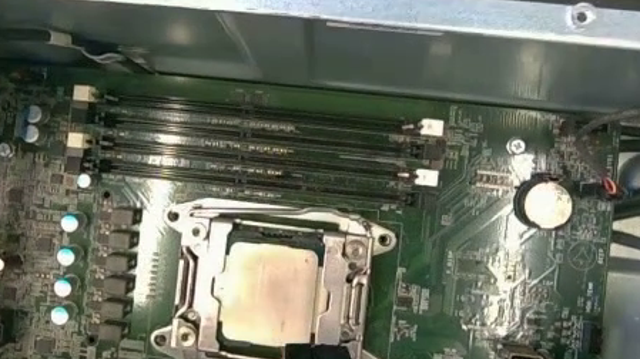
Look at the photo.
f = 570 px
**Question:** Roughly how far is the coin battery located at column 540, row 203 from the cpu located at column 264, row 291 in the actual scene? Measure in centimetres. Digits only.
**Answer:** 12.5

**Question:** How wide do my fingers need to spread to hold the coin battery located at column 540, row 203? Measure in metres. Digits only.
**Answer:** 0.024

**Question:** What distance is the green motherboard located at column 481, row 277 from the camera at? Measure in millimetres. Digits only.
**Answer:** 248

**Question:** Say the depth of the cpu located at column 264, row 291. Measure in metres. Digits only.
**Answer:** 0.246

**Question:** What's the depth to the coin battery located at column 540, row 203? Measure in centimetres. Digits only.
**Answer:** 24.1

